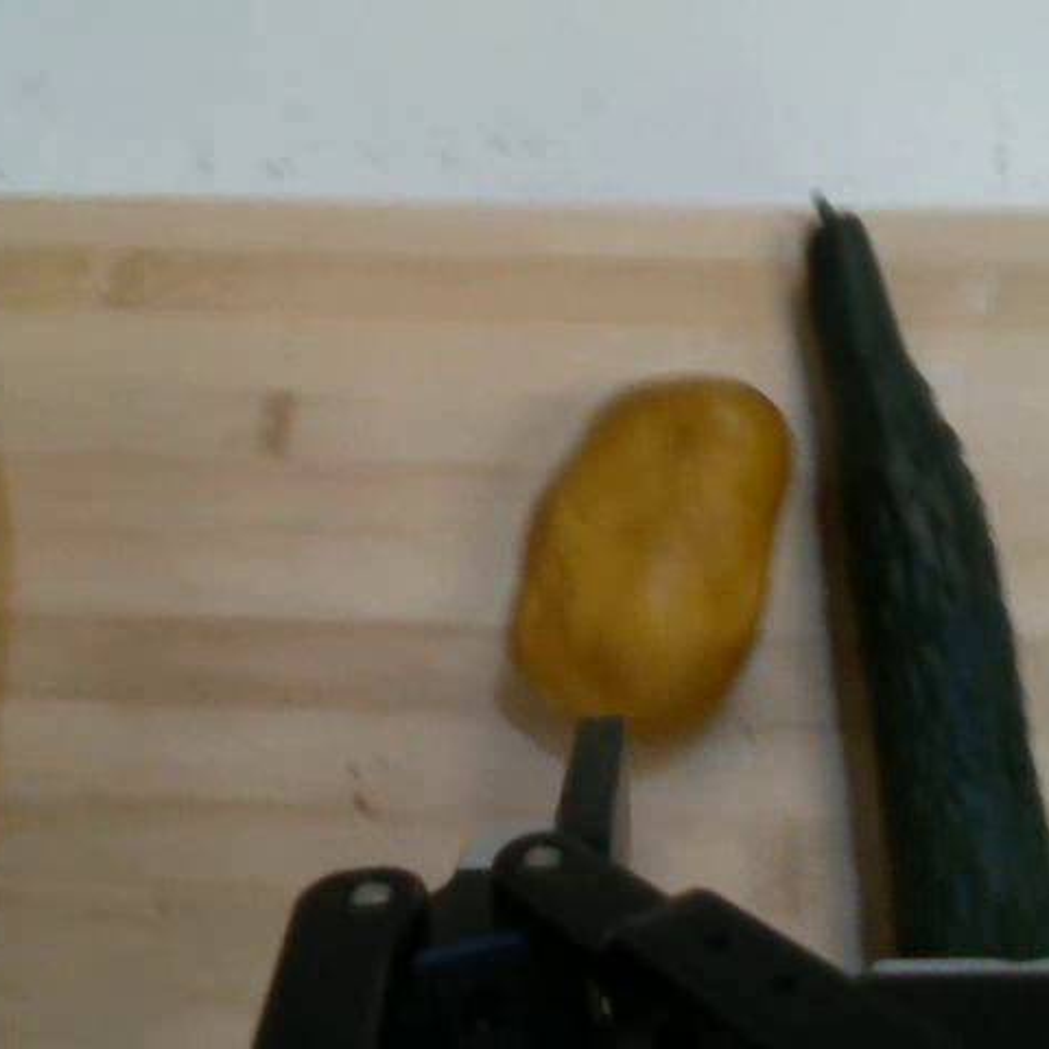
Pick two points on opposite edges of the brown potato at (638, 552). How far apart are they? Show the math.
True size ≈ 5.8 cm
Opposite edges: (526, 530), (771, 578)
Size in pixels = √((771 − 526)² + (578 − 530)²) = 250 px
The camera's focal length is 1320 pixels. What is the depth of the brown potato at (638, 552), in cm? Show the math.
Depth = focal length × true size ÷ size in pixels = 1320 × 5.8 ÷ 250 = 30.6 cm
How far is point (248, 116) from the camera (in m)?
0.44
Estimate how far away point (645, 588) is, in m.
0.29
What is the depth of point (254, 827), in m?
0.32
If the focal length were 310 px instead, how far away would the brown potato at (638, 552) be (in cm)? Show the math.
Depth = focal length × true size ÷ size in pixels = 310 × 5.8 ÷ 250 = 7.2 cm
